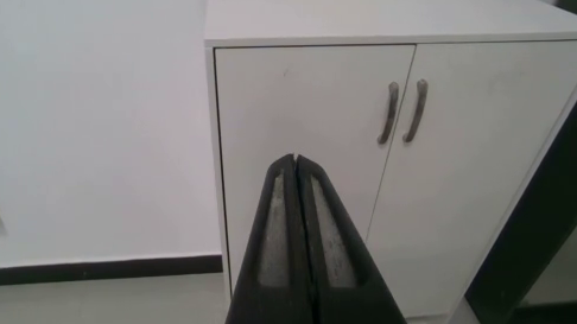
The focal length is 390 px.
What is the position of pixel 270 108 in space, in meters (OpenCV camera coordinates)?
(-0.023, -0.063, 0.467)

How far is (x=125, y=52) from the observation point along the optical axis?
667 millimetres

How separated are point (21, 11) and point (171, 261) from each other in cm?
63.7

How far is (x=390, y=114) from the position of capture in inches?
19.68

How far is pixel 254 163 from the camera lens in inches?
20.08

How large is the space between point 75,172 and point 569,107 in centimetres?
86.5

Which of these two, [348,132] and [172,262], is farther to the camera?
[172,262]

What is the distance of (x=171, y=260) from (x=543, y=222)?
2.707 ft

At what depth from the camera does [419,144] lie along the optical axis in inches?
21.54

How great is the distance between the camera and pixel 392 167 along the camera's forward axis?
56.4cm

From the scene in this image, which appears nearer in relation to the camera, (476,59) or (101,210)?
(476,59)

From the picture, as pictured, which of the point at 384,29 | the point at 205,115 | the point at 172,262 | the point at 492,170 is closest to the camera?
the point at 384,29

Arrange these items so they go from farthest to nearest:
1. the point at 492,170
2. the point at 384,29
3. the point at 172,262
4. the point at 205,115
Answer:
the point at 172,262, the point at 205,115, the point at 492,170, the point at 384,29

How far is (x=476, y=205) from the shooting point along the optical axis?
2.098 ft

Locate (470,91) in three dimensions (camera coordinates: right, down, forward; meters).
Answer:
(0.229, -0.088, 0.511)

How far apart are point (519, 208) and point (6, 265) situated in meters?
1.194

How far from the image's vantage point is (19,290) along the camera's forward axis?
3.080ft

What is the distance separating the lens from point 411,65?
475 millimetres

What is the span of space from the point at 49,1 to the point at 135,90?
188 mm

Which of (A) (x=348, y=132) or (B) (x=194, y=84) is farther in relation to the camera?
(B) (x=194, y=84)

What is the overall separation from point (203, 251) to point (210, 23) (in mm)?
680

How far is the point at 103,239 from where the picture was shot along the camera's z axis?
2.990ft

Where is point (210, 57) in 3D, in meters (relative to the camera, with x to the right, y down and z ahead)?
(-0.082, -0.109, 0.411)
